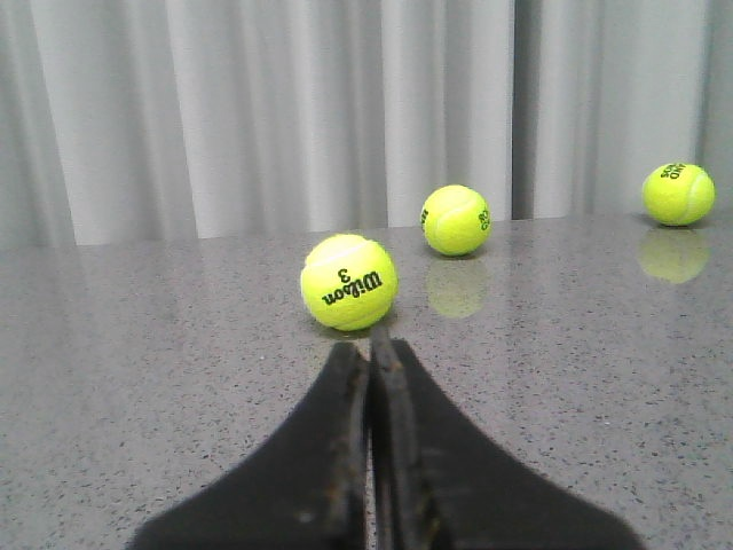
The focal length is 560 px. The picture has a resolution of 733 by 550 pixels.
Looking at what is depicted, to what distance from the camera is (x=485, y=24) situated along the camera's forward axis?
625mm

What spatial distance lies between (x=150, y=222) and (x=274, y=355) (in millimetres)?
399

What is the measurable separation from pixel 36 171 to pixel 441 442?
2.392 ft

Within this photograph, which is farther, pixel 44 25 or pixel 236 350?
pixel 44 25

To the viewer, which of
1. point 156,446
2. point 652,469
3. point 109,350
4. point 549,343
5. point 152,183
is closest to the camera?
point 652,469

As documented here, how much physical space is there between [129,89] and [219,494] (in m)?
0.674

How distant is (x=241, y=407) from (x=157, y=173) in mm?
444

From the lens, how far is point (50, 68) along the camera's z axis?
609 mm

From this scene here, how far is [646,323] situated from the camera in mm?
384

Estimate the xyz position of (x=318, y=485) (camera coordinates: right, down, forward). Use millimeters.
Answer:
(-6, 27, 66)

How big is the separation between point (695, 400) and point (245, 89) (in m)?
0.548

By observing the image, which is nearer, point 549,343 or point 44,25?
point 549,343

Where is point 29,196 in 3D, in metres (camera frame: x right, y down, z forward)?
(-0.406, -0.064, 0.679)

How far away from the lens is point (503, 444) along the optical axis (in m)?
0.269

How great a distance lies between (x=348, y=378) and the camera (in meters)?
0.100

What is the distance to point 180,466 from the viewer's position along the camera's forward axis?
0.885 feet

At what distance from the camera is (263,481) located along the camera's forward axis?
2.62 inches

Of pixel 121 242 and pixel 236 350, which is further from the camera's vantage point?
pixel 121 242

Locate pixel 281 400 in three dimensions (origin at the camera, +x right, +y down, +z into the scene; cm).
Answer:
(-4.9, 8.5, 31.9)

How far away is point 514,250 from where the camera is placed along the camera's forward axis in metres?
0.560

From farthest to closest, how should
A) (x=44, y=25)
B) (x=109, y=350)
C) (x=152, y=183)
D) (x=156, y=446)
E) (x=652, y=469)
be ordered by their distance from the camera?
(x=152, y=183) → (x=44, y=25) → (x=109, y=350) → (x=156, y=446) → (x=652, y=469)

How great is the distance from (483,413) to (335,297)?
124 mm

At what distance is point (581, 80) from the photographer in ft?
2.137
